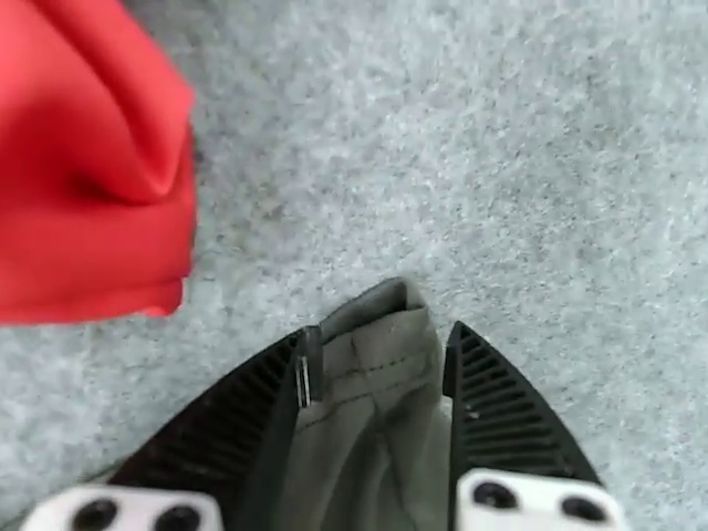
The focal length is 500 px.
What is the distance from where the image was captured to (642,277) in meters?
0.151

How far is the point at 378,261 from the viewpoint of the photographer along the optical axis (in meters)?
0.134

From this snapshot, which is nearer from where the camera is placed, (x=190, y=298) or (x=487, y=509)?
(x=487, y=509)

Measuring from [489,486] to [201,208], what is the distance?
0.085 metres

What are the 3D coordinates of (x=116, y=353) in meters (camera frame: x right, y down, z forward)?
(-0.059, 0.025, 0.133)

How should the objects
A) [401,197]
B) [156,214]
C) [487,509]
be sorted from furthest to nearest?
[401,197], [156,214], [487,509]

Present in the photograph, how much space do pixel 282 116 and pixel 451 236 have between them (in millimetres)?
54

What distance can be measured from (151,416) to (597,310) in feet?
0.441

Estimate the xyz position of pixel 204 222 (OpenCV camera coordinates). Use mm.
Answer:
(-33, -9, 122)

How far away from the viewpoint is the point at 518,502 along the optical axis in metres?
0.072

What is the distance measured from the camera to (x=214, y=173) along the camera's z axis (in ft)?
0.389

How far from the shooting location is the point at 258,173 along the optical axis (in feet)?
0.396

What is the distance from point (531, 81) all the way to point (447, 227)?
4.1 cm

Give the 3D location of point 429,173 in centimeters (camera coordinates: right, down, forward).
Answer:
(2.2, -2.2, 12.8)

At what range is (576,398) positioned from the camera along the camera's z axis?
0.164 m

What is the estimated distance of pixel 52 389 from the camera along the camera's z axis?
0.134 m

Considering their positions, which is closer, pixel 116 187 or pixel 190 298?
pixel 116 187

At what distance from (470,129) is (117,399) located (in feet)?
0.386

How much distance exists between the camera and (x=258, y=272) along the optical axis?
13.0cm

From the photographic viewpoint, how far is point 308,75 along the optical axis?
0.377ft

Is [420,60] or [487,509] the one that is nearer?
[487,509]

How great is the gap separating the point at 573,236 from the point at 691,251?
4.2 cm

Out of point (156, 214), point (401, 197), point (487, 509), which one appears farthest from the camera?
point (401, 197)
